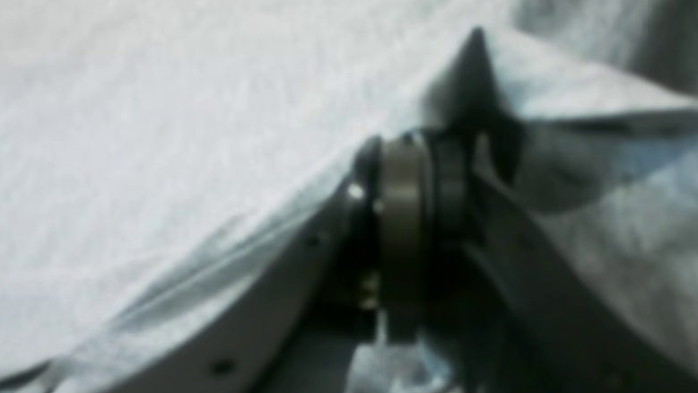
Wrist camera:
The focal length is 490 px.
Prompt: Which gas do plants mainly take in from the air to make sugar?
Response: Carbon dioxide

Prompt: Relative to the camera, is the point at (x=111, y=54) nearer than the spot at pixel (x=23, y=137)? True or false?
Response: true

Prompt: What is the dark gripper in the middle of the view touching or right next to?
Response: Pale, folded fabric

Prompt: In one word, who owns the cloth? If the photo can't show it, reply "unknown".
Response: Unknown

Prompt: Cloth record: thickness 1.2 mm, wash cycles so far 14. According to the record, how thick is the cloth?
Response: 1.2 mm

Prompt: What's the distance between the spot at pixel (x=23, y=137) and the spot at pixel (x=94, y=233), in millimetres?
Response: 110 millimeters

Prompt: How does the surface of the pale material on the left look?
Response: It looks soft and slightly mottled, with a fine fabric-like grain.

